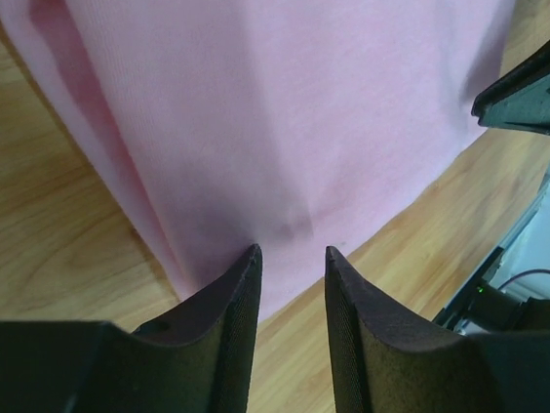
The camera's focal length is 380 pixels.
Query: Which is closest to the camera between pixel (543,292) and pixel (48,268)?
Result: Pixel (48,268)
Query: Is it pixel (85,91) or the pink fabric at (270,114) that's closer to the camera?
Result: Pixel (85,91)
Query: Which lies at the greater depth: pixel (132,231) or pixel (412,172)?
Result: Pixel (412,172)
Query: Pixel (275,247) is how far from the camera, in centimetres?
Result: 15.9 centimetres
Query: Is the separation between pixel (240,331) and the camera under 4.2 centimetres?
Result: No
